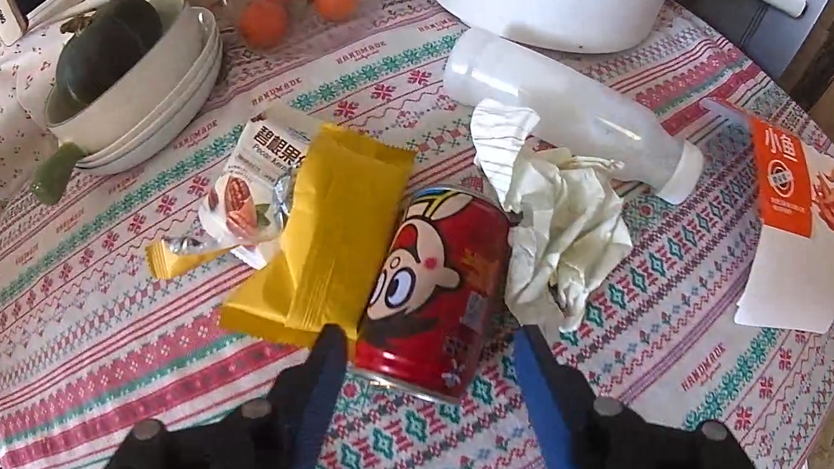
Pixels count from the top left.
**After spinning the image a full circle, would the frosted plastic bottle at (582, 116) lie right or left of centre?**
right

**To grab the frosted plastic bottle at (582, 116), should the gripper move toward the left or right side of the image?**
right

